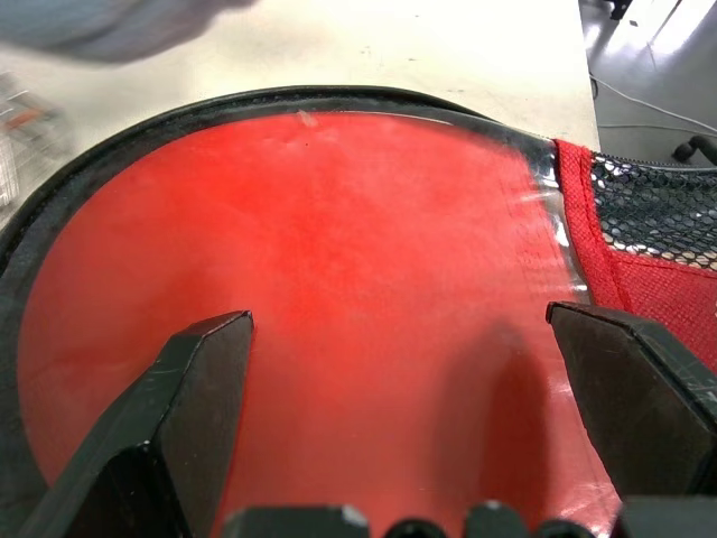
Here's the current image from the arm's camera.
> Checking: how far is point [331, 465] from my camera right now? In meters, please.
0.095
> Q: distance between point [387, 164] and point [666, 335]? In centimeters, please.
9.0
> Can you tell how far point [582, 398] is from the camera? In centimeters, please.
9.2
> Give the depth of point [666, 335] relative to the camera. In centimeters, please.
7.4
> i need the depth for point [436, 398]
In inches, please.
4.0
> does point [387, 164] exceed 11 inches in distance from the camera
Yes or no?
No.
